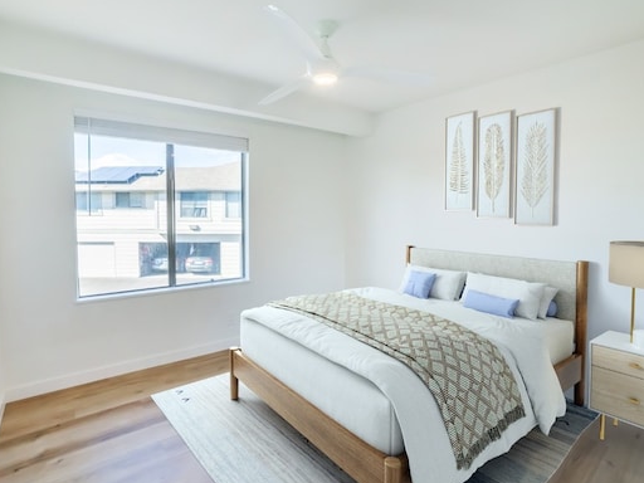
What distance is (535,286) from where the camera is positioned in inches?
119

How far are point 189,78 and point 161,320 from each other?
219 centimetres

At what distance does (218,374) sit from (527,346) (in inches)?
97.2

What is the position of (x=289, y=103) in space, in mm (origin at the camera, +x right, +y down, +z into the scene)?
(-322, -1368, 3745)

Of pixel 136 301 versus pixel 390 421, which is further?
pixel 136 301

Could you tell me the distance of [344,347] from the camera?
7.04ft

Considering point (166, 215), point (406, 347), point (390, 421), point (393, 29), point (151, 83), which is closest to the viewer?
point (390, 421)

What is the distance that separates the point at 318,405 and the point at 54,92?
9.96 ft

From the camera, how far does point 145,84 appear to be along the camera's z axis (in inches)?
114

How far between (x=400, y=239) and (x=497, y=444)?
2.59 meters

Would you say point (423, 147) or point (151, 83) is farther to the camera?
point (423, 147)

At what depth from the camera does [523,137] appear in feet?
10.7

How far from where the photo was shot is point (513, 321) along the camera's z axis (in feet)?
9.18

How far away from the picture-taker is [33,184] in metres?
2.85

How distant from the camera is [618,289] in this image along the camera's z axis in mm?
2885

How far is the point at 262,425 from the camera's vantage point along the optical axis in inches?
102

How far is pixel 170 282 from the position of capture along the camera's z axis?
3685mm

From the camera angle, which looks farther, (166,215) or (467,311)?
(166,215)

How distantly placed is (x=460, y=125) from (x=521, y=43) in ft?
3.40

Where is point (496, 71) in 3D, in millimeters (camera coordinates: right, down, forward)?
(1446, -1420, 3201)

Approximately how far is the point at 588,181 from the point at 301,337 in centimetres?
247

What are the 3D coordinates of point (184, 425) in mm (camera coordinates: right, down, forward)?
(-941, 1254, 2584)

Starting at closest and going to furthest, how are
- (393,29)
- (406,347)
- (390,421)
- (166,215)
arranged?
(390,421) → (406,347) → (393,29) → (166,215)
